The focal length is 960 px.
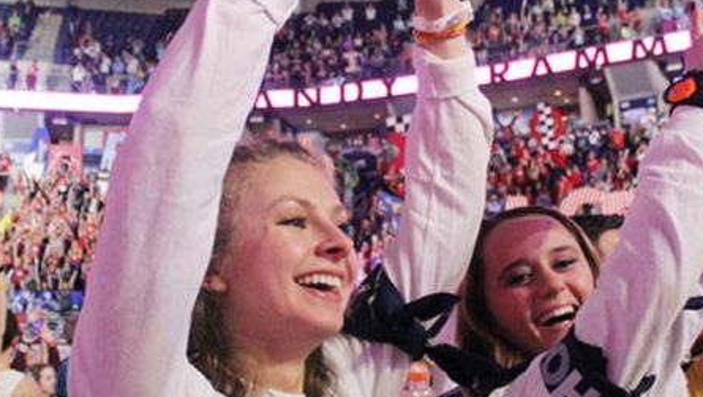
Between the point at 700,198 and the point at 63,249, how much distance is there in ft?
18.0

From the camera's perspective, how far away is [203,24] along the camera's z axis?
0.65 m

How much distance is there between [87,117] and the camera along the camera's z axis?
8.11 meters

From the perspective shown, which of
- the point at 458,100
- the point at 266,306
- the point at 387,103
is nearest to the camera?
the point at 266,306

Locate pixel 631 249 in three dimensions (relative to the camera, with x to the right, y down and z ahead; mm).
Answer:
(256, 46, 869)

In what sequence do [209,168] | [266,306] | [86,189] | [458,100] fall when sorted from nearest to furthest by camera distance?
[209,168] < [266,306] < [458,100] < [86,189]

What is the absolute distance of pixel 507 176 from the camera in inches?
346

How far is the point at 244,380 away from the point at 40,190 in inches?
274

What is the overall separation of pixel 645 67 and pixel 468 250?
989 centimetres

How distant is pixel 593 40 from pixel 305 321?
1022 cm

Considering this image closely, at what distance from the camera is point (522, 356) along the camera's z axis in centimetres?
110

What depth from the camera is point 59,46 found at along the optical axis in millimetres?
8155

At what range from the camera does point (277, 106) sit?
25.8 ft

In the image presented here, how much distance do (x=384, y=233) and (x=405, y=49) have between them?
308 cm

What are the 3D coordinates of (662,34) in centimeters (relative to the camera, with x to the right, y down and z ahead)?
(327, -173, 991)

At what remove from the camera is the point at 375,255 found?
7.37 m

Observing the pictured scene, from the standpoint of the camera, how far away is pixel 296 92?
8.89m

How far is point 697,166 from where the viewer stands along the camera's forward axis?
0.90 m

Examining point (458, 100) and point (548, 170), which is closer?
point (458, 100)

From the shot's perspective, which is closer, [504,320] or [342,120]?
[504,320]

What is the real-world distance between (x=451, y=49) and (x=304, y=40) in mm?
9253

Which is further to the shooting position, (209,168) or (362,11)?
(362,11)

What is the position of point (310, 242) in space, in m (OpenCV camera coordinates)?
(-0.03, 0.04, 0.83)
